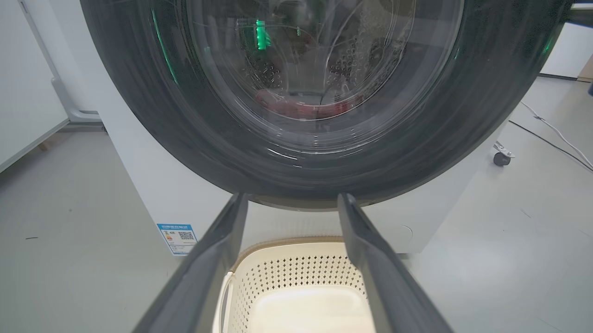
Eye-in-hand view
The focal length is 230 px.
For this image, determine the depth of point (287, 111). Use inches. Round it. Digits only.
13
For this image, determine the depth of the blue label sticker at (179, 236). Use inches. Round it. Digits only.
17
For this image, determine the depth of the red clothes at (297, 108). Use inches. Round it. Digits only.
13
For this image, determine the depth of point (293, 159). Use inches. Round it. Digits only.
12
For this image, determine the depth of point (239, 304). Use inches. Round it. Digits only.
14
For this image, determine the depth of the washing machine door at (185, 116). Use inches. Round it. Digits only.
10
